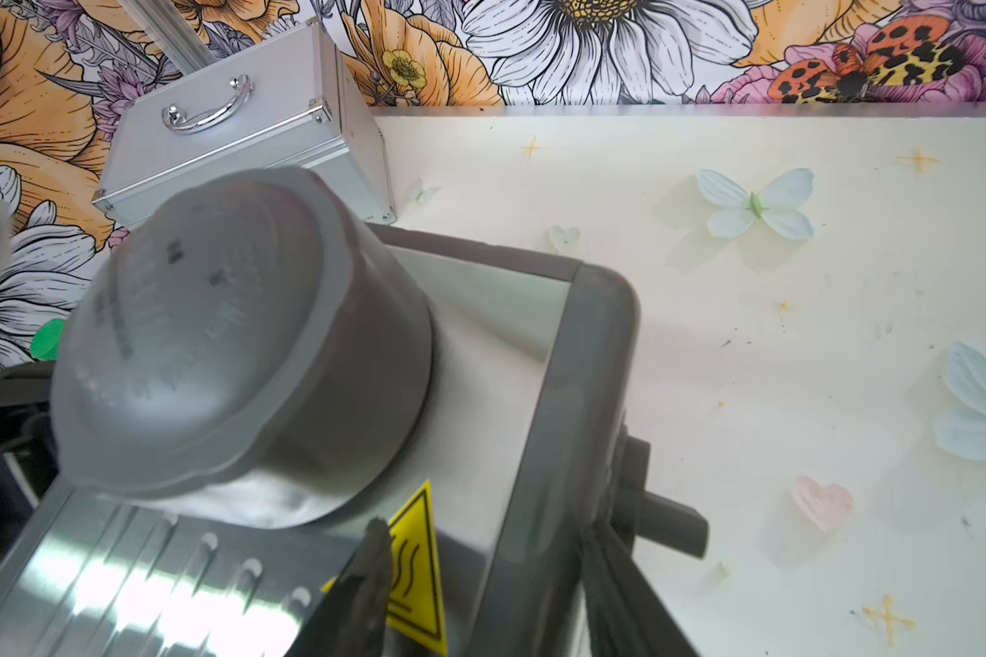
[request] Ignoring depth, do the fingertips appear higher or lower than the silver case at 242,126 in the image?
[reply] lower
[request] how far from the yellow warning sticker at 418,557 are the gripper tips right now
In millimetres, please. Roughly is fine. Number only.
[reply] 16
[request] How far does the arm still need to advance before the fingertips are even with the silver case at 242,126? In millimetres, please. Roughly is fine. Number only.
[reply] 365
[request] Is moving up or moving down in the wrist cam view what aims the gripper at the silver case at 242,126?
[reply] up
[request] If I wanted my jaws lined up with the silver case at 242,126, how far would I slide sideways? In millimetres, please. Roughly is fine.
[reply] left 238
